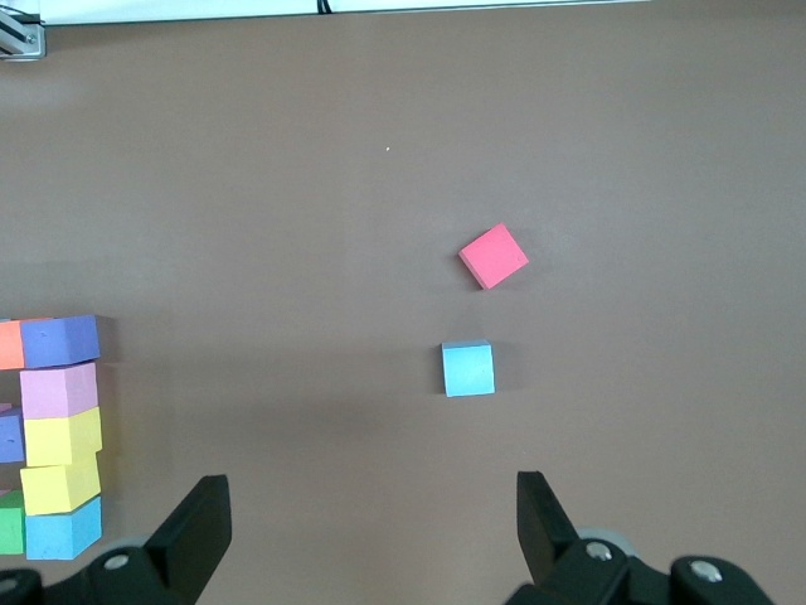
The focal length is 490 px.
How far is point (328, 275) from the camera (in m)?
0.660
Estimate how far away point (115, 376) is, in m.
0.681
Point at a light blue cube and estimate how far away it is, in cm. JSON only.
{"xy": [54, 536], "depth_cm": 63.0}
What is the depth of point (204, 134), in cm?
65.8
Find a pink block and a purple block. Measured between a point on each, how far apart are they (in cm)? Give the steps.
Pink block: at (494, 257), depth ~ 59.2 cm
Purple block: at (13, 444), depth ~ 62.6 cm
Offset across the image ~ 66.1 cm
Depth offset = 62.6 - 59.2 = 3.4 cm
Total distance = sqrt(offset across the image**2 + depth offset**2) = sqrt(66.1**2 + 3.4**2) = 66.2 cm
